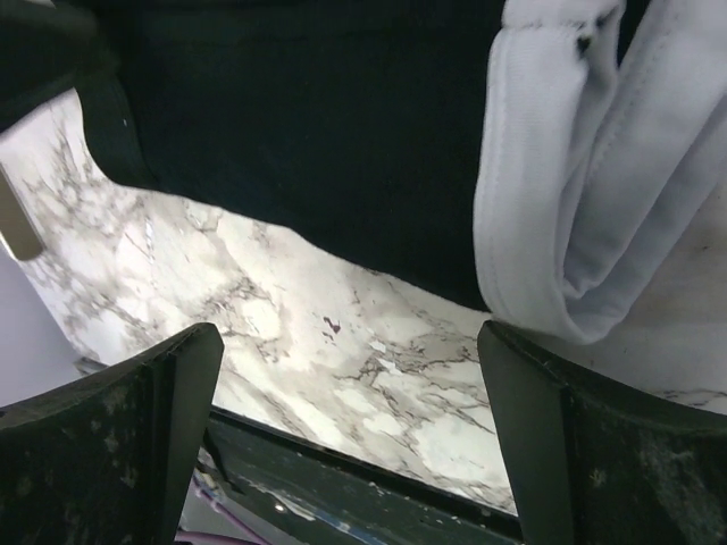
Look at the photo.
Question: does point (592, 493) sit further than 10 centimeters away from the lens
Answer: No

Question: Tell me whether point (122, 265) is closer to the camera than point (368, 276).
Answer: No

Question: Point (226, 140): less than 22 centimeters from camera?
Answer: Yes

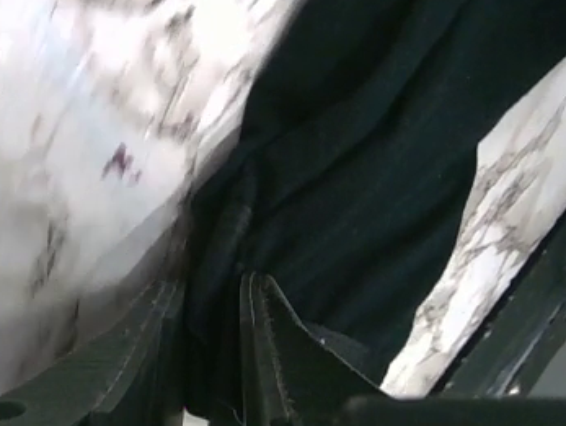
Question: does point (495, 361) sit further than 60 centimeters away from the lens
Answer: No

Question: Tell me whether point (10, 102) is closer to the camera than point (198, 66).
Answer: Yes

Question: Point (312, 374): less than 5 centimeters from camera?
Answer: No

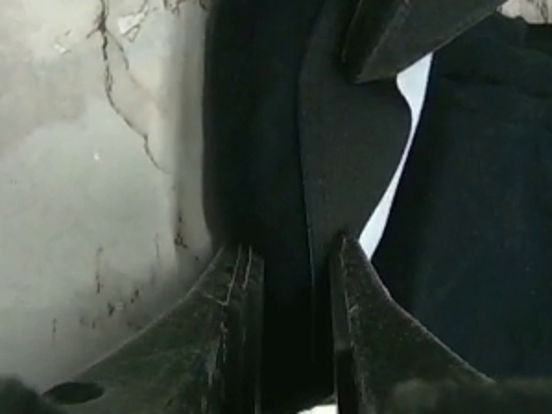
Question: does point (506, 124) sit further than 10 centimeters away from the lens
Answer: Yes

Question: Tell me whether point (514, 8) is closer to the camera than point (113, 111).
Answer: No

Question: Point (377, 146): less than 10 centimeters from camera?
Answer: No

